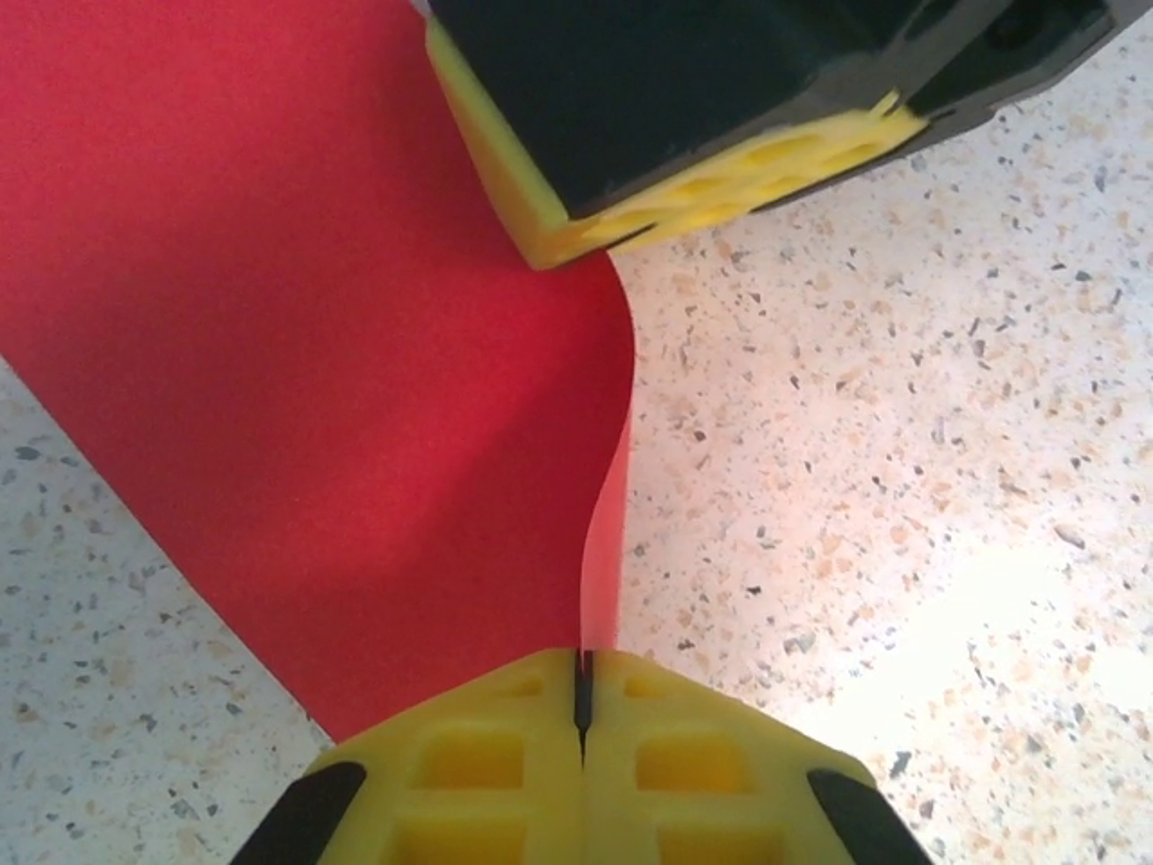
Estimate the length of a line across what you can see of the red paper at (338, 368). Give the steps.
True span ≈ 12.5 cm
Edges: (17, 368), (631, 368)
Apparent span = 631 − 17 = 614 px
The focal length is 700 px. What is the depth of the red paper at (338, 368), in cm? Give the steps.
Depth = focal length × true span / apparent span = 700 × 12.5 / 614 = 14.3 cm
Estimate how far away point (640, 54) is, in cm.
7.3
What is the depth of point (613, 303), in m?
0.139
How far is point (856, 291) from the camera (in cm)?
14.2
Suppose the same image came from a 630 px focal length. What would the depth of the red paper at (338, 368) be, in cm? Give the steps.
Depth = focal length × true span / apparent span = 630 × 12.5 / 614 = 12.8 cm
